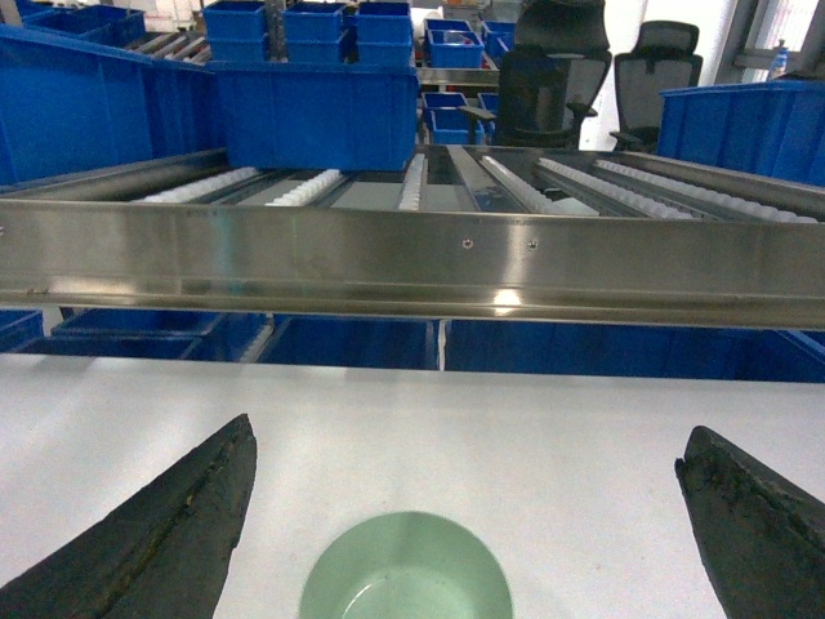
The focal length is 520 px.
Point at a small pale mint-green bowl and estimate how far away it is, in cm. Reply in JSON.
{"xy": [405, 569], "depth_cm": 35.1}
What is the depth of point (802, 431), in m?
0.496
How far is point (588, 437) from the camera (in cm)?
47.6
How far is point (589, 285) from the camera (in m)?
0.479
